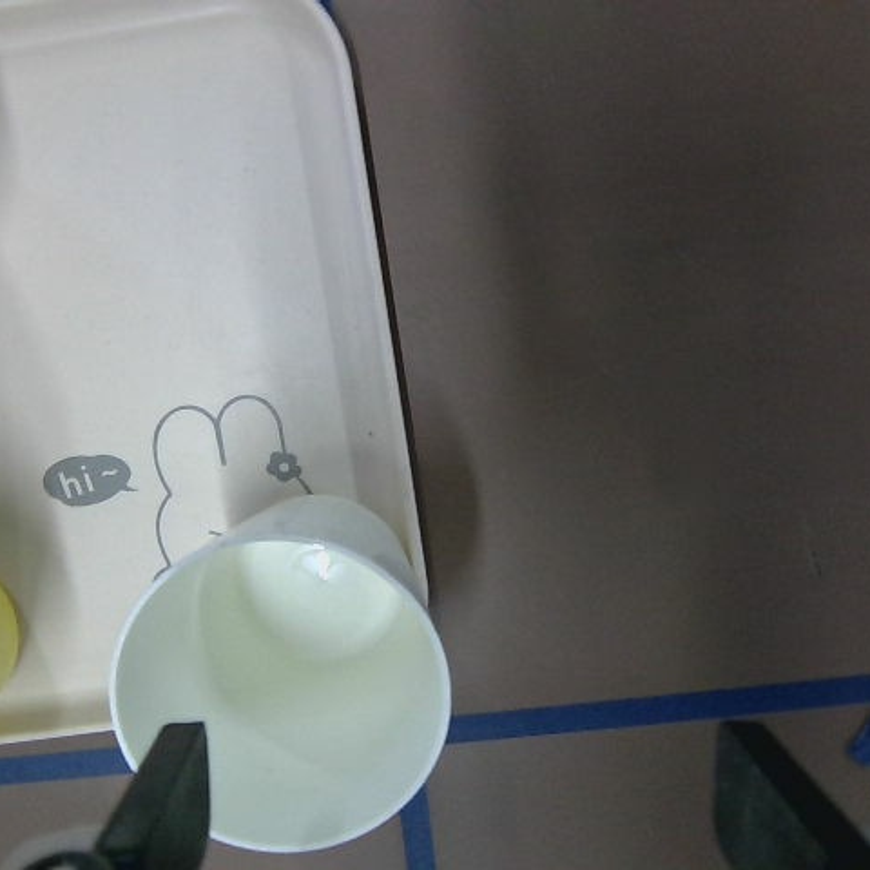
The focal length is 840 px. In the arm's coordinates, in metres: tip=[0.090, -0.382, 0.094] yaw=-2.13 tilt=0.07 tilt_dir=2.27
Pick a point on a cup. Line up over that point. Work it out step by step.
Cup: pixel (289, 638)
Where the gripper would land: (451, 568)
Error right in the image: about -0.051 m
Error up in the image: about -0.022 m
Image right, in the arm's axes = (cos(yaw), sin(yaw)) = (cos(-2.13), sin(-2.13)) = (-0.531, -0.848)
Image up, in the arm's axes = (-sin(yaw), cos(yaw)) = (0.848, -0.531)
Move = error right * image right + error up * image up = -0.051 * (-0.531, -0.848) + (-0.022) * (0.848, -0.531) = (0.008, 0.055) m
Target = tip + move = (0.090, -0.382) + (0.008, 0.055) = (0.098, -0.327) m
Distance to move = sqrt(0.008^2 + 0.055^2) = 0.056 m
Lined up before moving (within 0.02 m)? 0.056 >= 0.02, so no
